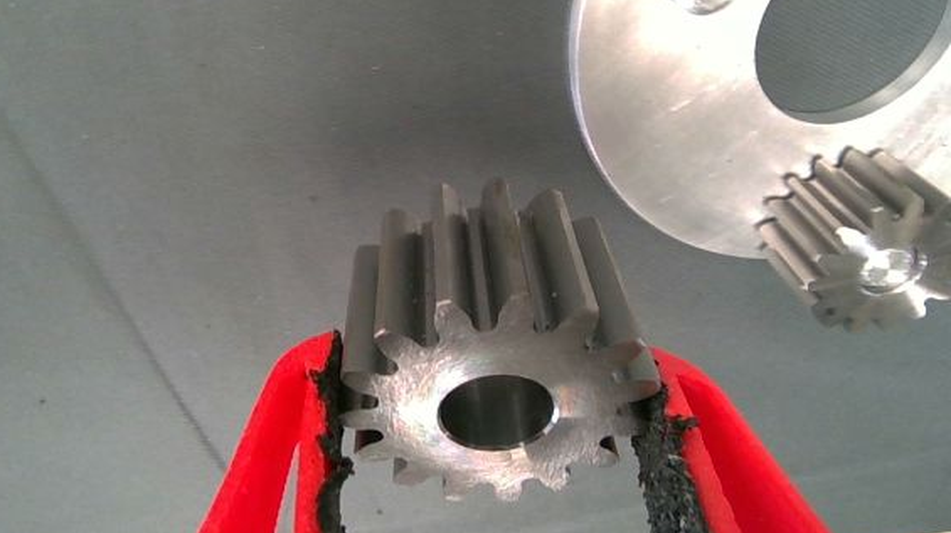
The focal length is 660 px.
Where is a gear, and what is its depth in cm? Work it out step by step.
Pixel: (463, 342)
Opposite edges: (347, 399), (622, 288)
Size in the image = √((622 - 347)² + (399 - 288)²) = 297 px
Physical size ≈ 3.9 cm
Distance = focal length × physical size / size in the image = 660 × 3.9 / 297 = 8.7 cm
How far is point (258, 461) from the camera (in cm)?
7.1
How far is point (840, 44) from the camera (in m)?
0.162
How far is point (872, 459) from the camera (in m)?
0.252
